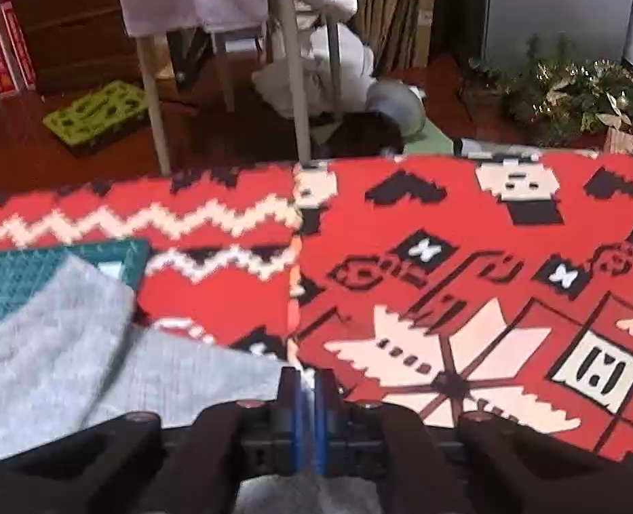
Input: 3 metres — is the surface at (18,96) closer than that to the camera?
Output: Yes.
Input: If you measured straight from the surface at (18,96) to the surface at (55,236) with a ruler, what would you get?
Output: 1.88 metres.
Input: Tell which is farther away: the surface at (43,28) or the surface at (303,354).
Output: The surface at (43,28).
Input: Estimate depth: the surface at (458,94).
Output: 1.39 metres.
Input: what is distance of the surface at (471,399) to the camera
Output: 0.18 metres.
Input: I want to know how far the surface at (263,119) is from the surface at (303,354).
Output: 1.22 metres.
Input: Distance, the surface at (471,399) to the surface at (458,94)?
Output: 1.37 metres.
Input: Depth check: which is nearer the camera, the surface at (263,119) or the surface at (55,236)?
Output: The surface at (55,236).
